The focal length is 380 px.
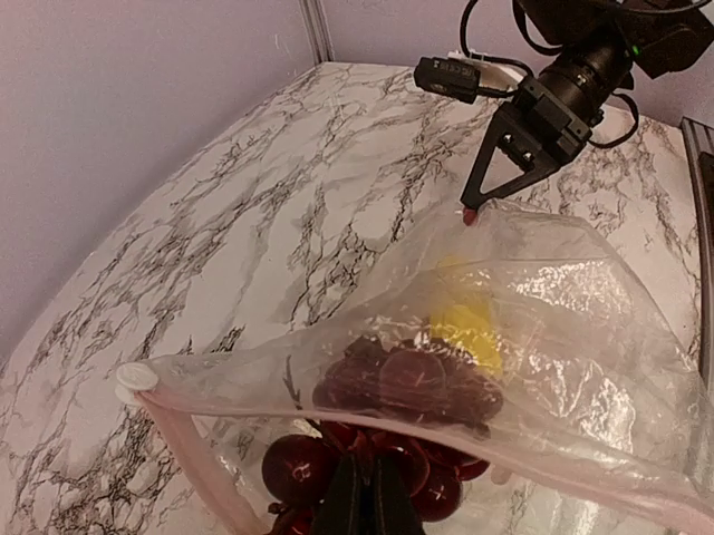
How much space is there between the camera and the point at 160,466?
254 millimetres

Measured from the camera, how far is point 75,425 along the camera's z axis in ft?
0.94

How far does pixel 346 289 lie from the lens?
13.23 inches

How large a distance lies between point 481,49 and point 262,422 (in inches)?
25.71

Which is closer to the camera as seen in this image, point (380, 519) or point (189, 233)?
point (380, 519)

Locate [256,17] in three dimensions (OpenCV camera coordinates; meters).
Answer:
(-0.200, -0.477, 0.566)

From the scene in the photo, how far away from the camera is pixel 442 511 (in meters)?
0.10

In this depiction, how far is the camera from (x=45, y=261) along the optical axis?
40.5cm

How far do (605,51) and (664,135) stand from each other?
0.31 metres

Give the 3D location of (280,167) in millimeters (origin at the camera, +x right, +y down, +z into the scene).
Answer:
(-110, -141, 476)

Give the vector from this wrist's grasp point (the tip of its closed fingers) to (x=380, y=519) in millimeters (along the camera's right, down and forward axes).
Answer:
(2, -5, -30)

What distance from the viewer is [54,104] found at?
348 mm

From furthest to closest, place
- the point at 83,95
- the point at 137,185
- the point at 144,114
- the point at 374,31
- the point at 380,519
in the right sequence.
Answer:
the point at 374,31
the point at 137,185
the point at 144,114
the point at 83,95
the point at 380,519

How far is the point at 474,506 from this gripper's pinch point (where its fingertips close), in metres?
0.17

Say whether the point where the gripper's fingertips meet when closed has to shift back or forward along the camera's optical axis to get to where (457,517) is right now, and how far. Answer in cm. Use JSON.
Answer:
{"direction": "forward", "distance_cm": 11.2}

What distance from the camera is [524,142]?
0.26m

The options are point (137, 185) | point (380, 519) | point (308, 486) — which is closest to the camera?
point (380, 519)

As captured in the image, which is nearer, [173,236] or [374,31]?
[173,236]

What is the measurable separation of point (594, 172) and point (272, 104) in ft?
1.74

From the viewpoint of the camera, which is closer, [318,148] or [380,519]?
[380,519]

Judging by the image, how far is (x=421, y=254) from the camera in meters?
0.34

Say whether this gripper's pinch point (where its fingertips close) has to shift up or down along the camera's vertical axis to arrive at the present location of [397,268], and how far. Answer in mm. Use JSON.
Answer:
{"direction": "up", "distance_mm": 59}

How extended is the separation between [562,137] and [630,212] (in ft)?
0.60

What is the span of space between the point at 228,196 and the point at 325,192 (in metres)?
0.14

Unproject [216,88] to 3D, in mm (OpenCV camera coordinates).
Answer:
(-256, -324, 566)

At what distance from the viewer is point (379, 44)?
2.178 ft

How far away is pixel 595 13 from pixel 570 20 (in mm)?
23
